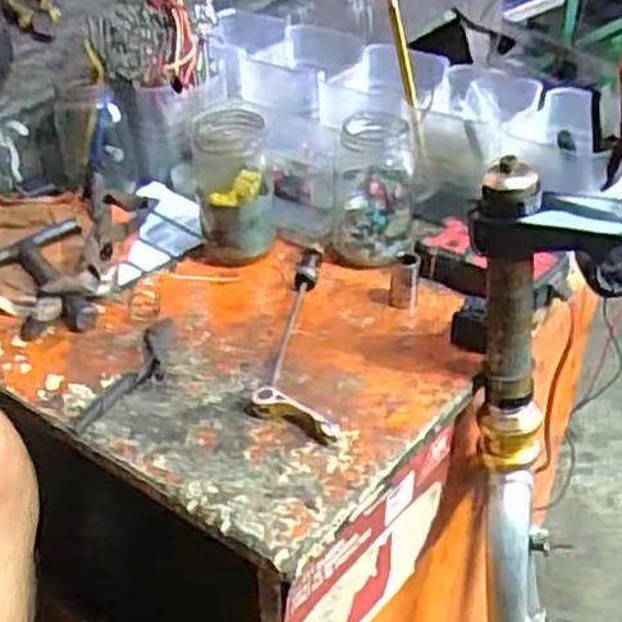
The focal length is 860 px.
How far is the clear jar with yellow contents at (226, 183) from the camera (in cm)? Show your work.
Edge pixels: (223, 104), (242, 264)
Actual size ≈ 12.8 cm
Size in pixels = √((242 - 223)² + (264 - 104)²) = 161 px
Distance = focal length × actual size / size in pixels = 860 × 12.8 / 161 = 68.4 cm
